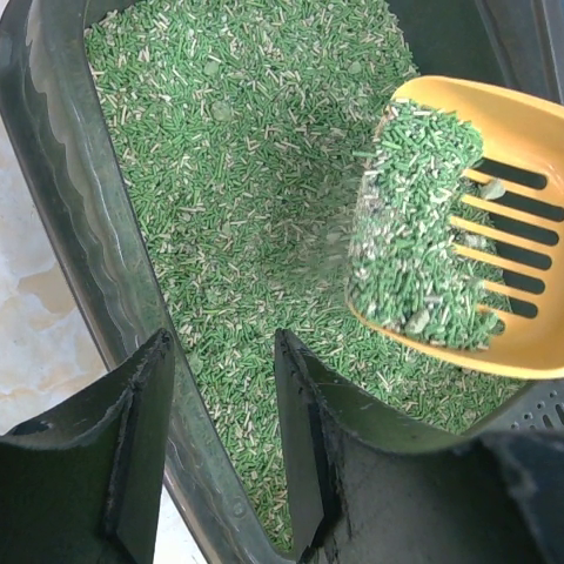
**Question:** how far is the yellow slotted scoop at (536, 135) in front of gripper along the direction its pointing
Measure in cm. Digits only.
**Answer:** 7.8

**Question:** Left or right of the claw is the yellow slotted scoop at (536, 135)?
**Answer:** right

